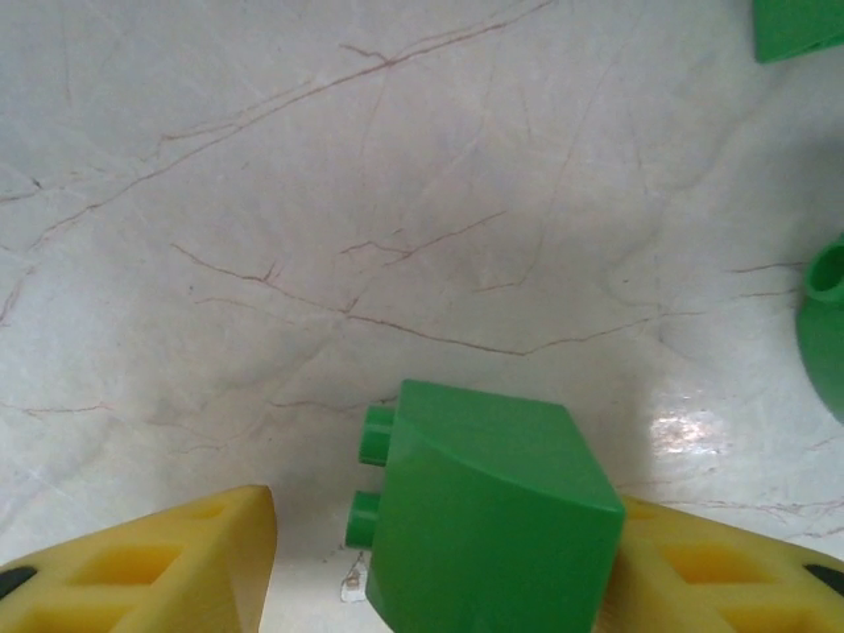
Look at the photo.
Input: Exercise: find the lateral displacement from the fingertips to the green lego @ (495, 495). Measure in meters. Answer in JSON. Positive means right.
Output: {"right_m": 0.009}
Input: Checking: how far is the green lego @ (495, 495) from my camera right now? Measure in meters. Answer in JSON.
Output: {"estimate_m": 0.062}
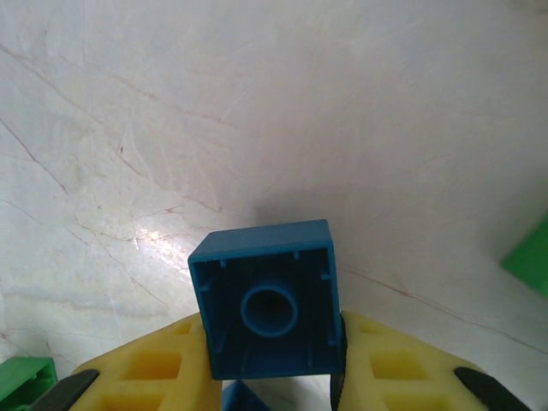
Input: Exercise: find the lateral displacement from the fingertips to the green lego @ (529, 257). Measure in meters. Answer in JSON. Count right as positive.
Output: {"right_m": 0.066}
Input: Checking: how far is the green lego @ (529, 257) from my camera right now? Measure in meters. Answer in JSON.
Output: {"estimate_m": 0.086}
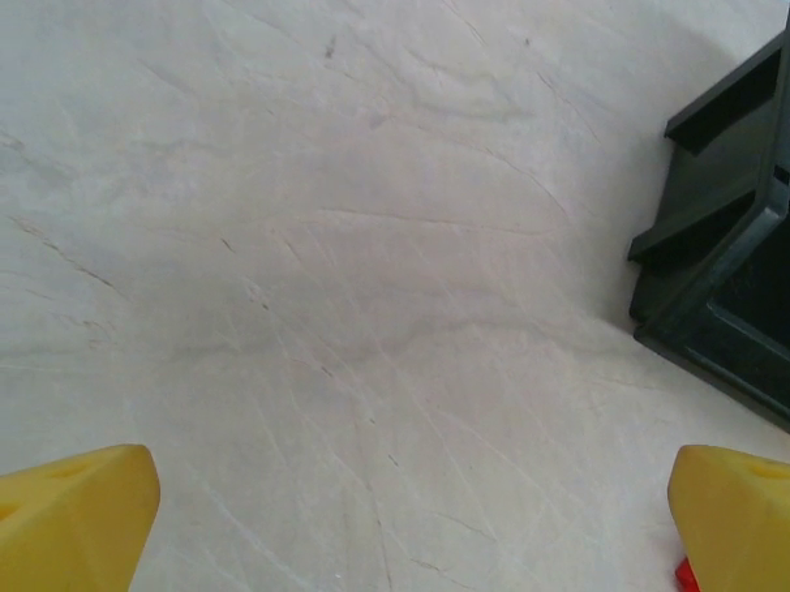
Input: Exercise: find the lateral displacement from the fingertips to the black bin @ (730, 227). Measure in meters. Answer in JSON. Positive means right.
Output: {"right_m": 0.122}
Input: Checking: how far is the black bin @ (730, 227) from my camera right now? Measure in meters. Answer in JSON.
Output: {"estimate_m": 0.193}
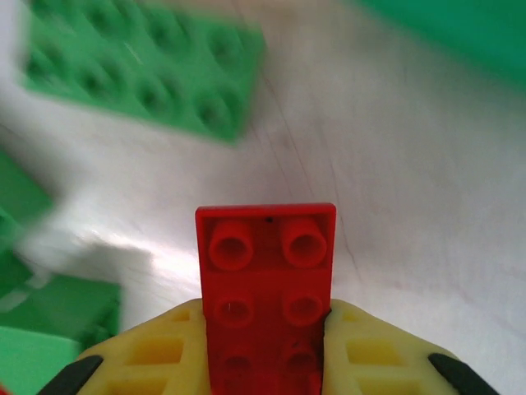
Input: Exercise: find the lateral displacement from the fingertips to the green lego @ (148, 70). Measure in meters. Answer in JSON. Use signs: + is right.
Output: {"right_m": -0.032}
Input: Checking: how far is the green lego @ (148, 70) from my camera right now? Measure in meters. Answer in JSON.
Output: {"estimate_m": 0.087}
